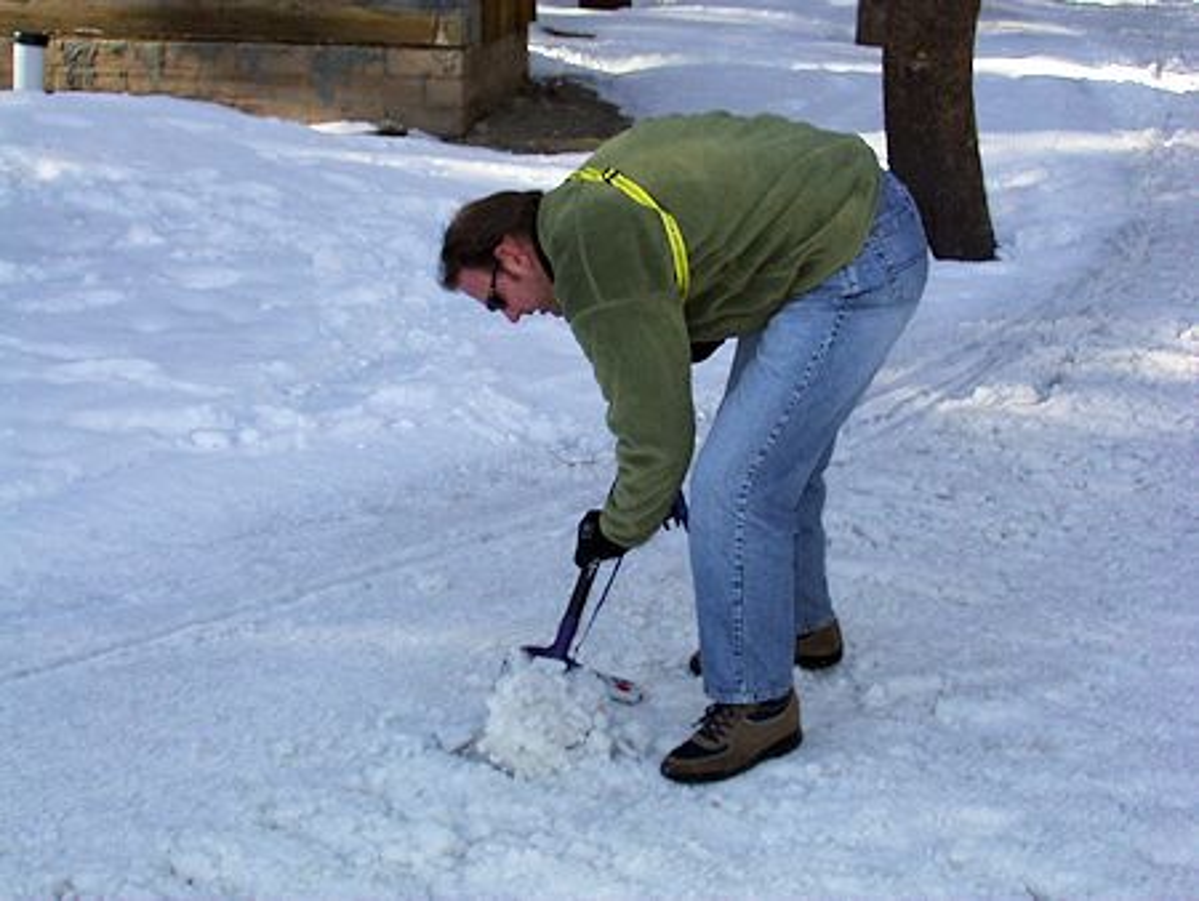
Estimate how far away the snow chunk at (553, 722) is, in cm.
425.4
